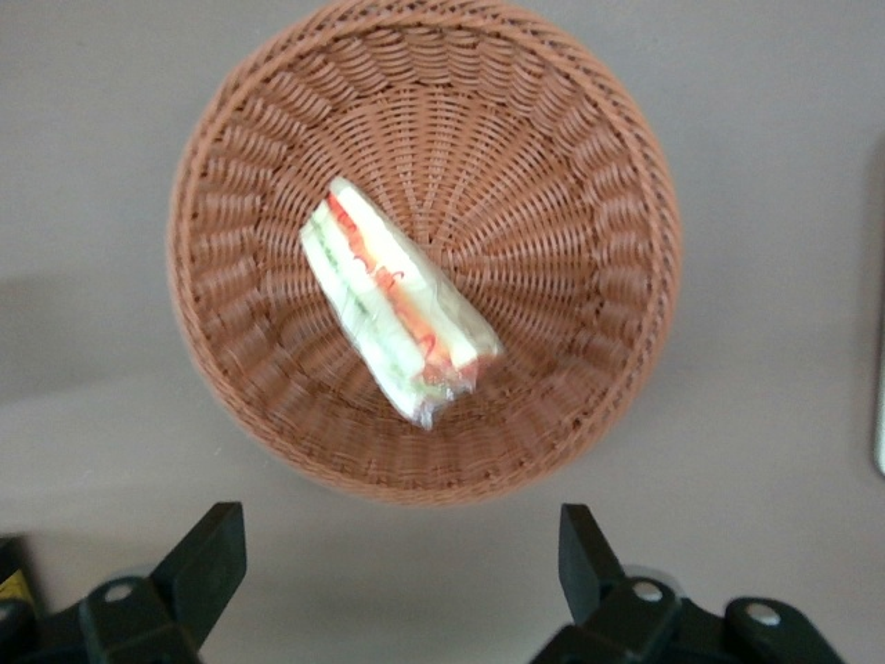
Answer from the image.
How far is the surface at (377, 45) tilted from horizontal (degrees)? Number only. 65
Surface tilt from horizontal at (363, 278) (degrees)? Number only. 43
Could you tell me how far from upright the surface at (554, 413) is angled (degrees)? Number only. 33
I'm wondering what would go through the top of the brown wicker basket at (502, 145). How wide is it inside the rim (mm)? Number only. 275
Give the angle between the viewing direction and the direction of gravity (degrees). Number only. 14
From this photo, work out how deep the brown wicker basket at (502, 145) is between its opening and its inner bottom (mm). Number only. 44
